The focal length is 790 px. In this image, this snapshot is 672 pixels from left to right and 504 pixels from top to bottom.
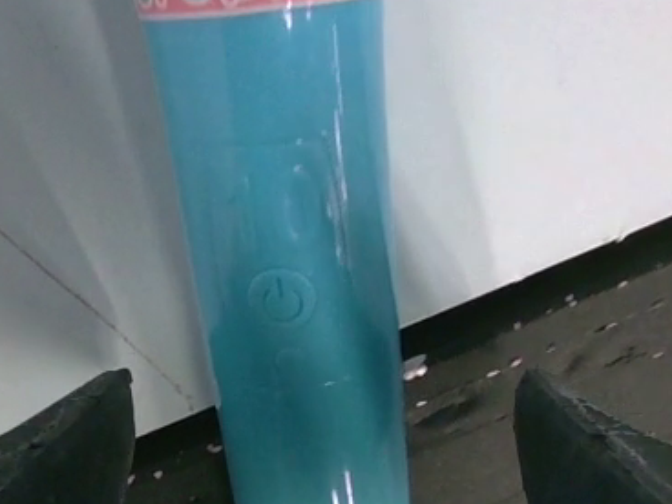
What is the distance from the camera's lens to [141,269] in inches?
5.84

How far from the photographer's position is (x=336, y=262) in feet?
0.377

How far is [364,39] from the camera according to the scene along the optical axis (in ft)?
0.353

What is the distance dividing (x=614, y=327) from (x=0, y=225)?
120 mm

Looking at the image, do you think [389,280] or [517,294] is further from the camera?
[517,294]

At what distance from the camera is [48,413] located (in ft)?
0.394

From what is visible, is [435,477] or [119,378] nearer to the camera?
[119,378]

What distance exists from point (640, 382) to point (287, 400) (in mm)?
82

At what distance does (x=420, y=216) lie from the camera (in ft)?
0.489

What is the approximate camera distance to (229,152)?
0.108 m

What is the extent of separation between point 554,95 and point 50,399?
11.3 centimetres

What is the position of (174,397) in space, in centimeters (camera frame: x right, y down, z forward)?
(-3.3, 2.9, 15.8)

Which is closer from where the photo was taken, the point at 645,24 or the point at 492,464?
the point at 645,24

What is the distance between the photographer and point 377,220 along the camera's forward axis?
119 millimetres

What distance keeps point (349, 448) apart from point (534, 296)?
0.053 m

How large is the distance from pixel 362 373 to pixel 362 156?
0.034m

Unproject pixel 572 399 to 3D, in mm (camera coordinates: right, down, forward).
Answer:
(38, 24, 126)

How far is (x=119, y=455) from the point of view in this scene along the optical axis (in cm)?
13.9

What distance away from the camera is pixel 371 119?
0.113 m

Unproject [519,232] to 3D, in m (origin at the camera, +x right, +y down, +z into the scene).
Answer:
(0.035, -0.003, 0.151)

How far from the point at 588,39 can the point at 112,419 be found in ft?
0.352
